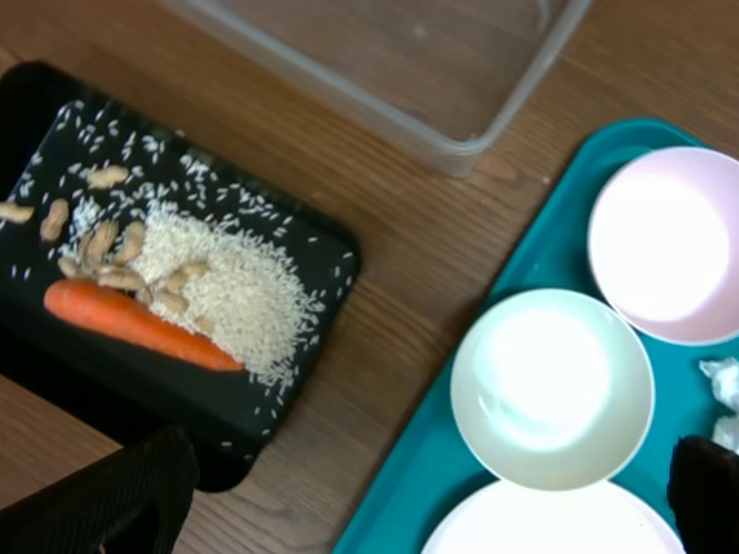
> To slide the carrot near 91,307 away from the centre of the photo, which side of it should you push on, right or left?
right
> Should someone who says the carrot near 91,307 appears right of the gripper in the wrist camera view be corrected?
yes
